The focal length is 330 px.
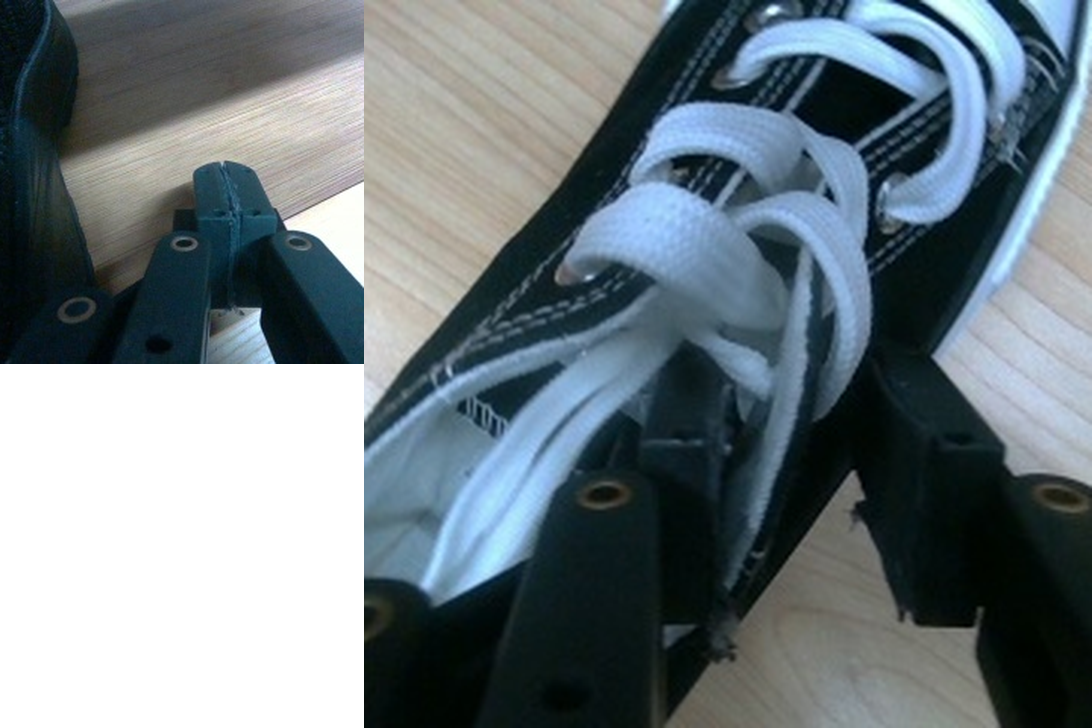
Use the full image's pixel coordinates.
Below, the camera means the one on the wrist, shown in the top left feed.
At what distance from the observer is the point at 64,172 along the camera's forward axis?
0.403ft

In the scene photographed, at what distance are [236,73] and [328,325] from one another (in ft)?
0.404

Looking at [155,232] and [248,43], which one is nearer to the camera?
[155,232]

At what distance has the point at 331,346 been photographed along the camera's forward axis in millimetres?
46

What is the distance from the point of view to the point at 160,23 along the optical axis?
0.561 feet

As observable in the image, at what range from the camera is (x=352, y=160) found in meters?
0.122

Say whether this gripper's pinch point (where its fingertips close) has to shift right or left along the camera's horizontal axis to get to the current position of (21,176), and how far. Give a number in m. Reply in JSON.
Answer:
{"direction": "left", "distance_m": 0.053}

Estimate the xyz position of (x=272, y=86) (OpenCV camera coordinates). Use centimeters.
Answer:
(4.0, -4.2, 14.4)

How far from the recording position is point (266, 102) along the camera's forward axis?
139 mm

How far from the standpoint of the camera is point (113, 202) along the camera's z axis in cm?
11.6

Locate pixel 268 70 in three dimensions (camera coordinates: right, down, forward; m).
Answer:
(0.040, -0.051, 0.150)

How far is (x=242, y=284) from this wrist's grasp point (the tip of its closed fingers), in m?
0.038

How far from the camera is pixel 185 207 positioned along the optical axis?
0.374ft

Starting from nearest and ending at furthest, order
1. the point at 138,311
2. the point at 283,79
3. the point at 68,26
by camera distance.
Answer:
the point at 138,311
the point at 283,79
the point at 68,26

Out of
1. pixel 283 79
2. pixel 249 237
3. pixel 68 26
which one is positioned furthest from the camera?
pixel 68 26

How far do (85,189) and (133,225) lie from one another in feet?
0.077

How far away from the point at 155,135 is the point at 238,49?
0.215 feet

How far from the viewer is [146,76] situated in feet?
0.490

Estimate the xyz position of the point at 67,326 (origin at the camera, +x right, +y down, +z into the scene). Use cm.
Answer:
(-1.8, 2.3, 5.3)

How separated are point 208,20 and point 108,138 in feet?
0.295

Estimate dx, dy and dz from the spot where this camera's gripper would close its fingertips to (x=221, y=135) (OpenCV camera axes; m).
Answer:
(0.003, -0.025, 0.018)

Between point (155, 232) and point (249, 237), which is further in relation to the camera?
point (155, 232)

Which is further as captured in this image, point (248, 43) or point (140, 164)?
point (248, 43)

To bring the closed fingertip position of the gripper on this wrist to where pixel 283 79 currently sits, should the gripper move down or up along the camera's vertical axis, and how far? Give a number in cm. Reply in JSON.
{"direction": "up", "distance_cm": 5.3}

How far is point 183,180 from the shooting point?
120mm

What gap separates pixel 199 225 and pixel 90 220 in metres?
0.051
